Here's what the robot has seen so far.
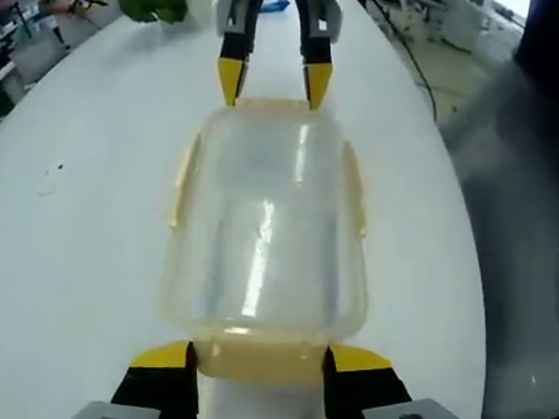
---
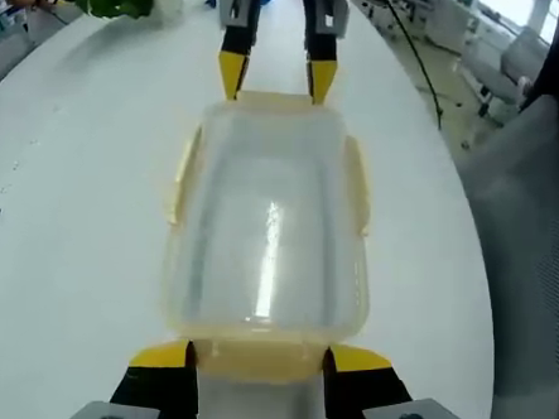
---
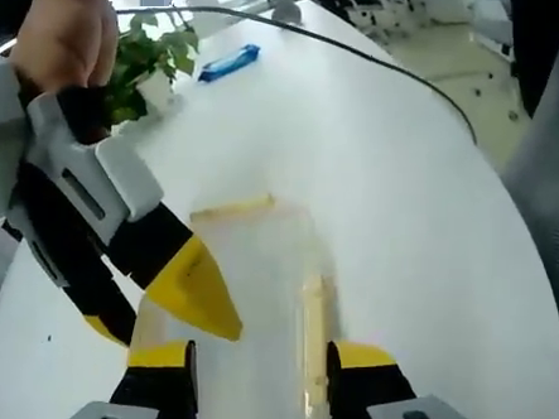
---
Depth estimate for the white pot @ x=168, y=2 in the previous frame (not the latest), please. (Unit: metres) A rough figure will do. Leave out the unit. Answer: 0.43
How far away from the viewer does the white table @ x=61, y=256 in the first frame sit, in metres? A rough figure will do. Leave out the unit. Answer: 0.24
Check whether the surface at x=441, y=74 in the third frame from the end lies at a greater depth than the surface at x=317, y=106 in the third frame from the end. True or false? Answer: true
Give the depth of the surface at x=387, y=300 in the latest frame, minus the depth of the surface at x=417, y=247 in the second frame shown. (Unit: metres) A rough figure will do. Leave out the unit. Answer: -0.05
